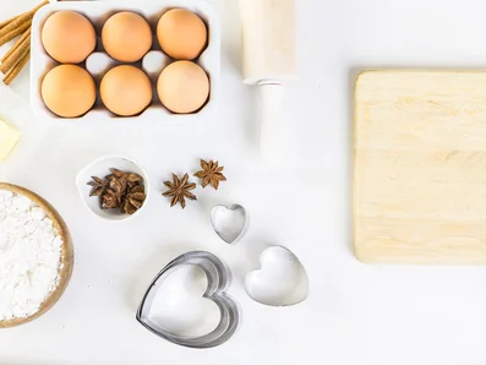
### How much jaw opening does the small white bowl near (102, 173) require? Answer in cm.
Best guess: 6.1 cm.

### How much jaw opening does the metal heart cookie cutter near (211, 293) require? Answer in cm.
Best guess: 8.2 cm.

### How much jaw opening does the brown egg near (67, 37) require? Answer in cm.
Best guess: 4.3 cm.

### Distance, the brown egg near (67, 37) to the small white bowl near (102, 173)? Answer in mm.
Best guess: 120 mm.

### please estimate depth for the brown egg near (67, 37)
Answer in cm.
Roughly 80.3 cm.

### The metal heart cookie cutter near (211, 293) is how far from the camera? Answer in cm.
88.2 cm.

